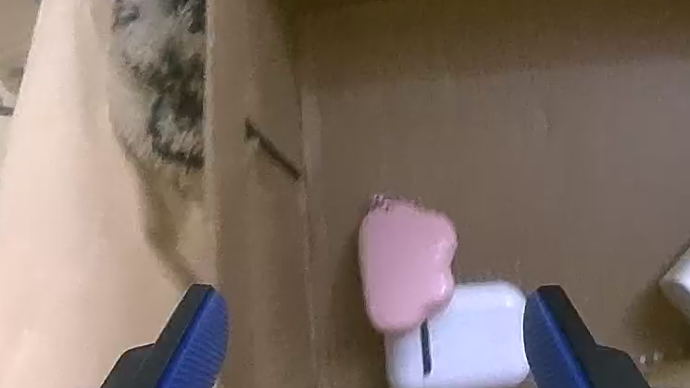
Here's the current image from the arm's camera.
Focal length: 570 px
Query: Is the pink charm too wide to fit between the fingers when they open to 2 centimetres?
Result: yes
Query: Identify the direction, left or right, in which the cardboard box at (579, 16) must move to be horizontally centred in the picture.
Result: left
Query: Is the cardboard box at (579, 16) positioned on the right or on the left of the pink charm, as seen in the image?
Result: right
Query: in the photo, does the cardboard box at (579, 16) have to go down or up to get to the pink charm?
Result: down
